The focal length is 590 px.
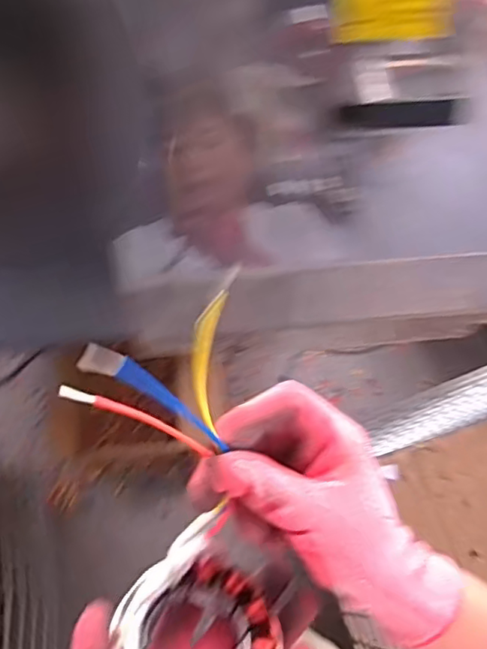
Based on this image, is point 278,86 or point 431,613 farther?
point 278,86

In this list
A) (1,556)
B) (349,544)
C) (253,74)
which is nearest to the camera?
(349,544)

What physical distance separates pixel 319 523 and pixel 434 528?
1022 mm

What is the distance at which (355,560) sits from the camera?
0.28 m

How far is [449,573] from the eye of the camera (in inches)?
11.90

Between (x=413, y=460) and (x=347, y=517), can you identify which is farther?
(x=413, y=460)

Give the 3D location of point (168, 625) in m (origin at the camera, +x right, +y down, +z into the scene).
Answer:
(-0.044, 0.177, 0.342)

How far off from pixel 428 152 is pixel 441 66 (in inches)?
4.11

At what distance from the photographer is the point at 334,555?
0.28 meters

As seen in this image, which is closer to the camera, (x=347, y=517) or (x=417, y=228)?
(x=347, y=517)

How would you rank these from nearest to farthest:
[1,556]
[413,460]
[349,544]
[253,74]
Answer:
[349,544], [253,74], [1,556], [413,460]

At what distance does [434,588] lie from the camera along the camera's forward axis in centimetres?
29.3

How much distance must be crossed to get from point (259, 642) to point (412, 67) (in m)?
0.65

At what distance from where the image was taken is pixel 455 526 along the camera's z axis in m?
1.19

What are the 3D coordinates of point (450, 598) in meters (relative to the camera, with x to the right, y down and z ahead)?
(0.104, 0.138, 0.295)

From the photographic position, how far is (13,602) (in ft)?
3.07

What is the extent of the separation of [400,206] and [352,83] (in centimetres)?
15.8

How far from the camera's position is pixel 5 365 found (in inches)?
54.24

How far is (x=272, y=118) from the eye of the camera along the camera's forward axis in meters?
0.74

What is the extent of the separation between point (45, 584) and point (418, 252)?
86.7cm

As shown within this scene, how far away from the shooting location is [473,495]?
1.21m

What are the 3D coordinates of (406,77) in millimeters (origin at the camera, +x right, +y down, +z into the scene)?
(190, -288, 699)

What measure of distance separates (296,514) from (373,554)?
42 millimetres
